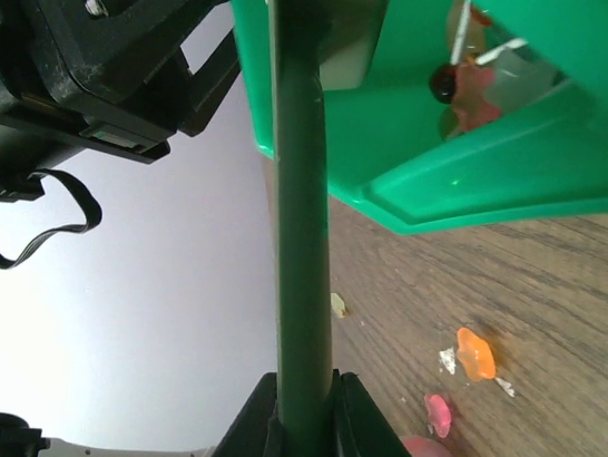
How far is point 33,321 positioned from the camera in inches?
26.90

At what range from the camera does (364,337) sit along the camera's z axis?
1.081 feet

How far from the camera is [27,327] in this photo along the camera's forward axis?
68.2cm

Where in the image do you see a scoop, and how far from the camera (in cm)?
(302, 241), 7.5 cm

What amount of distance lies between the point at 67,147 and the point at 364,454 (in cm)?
16.5

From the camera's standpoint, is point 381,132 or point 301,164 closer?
point 301,164

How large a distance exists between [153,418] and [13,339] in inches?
10.88

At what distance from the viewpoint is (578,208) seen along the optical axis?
83 millimetres

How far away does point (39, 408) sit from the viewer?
718 millimetres

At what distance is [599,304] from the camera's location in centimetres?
12.0

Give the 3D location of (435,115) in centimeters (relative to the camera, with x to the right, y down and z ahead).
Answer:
(4.7, -4.1, 15.7)

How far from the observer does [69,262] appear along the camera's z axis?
0.679 m

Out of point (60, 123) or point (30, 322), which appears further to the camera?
point (30, 322)

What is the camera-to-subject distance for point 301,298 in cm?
7.3

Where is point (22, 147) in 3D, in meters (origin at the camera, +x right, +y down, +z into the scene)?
(-0.106, -0.031, 0.163)

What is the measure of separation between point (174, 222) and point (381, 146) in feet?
1.986

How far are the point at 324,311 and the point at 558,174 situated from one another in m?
0.050

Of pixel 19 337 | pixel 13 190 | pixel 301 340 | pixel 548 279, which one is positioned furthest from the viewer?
pixel 19 337
